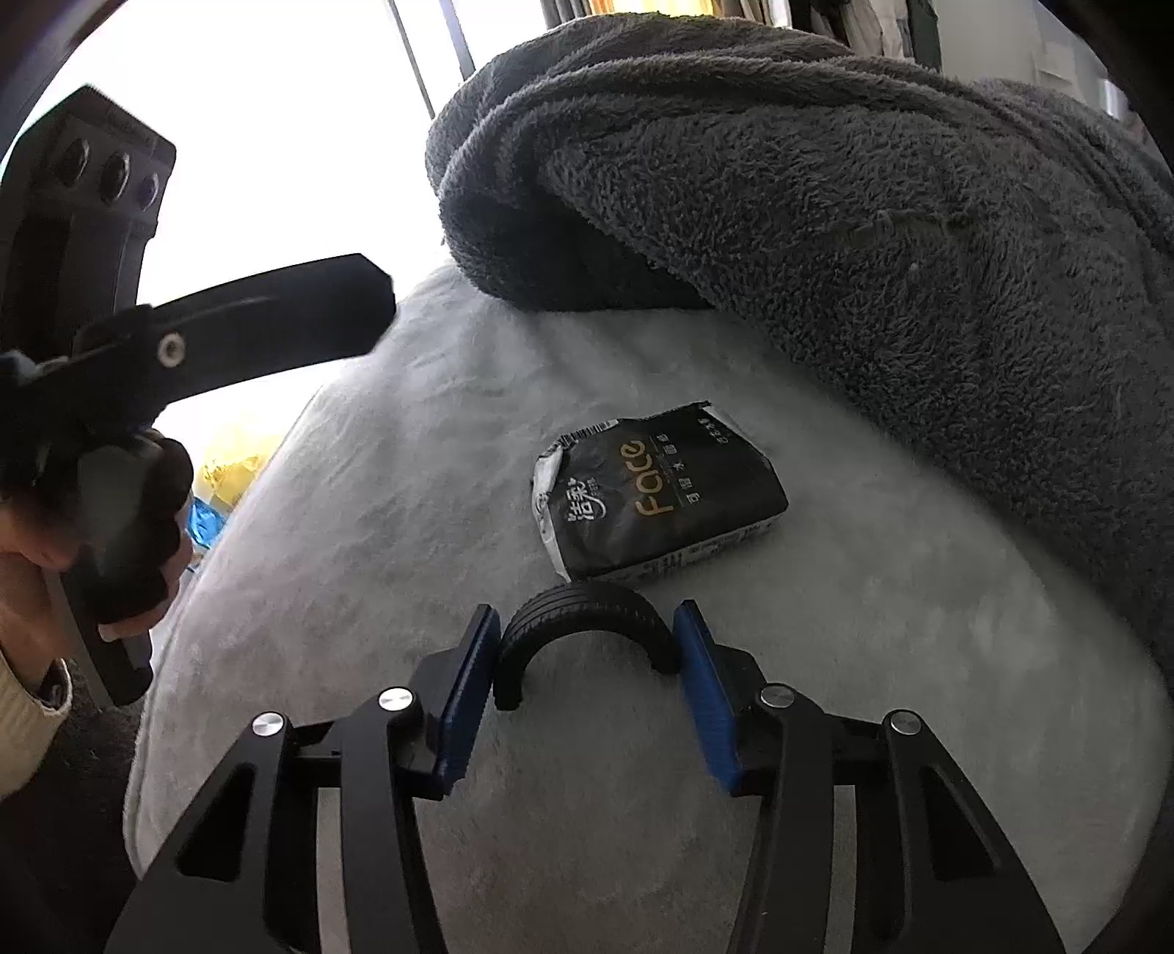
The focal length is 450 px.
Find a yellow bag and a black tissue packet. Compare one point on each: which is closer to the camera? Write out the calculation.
Yellow bag: at (235, 456), depth ≈ 83.6 cm
Black tissue packet: at (661, 500), depth ≈ 13.3 cm
Compare the depths: 13.3 < 83.6
Closer: black tissue packet
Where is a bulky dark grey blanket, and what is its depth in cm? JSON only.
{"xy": [881, 221], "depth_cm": 10.4}
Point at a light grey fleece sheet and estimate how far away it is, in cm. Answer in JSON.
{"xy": [367, 514], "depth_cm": 16.7}
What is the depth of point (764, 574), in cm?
12.9
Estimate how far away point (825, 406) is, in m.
0.172
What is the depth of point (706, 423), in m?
0.151
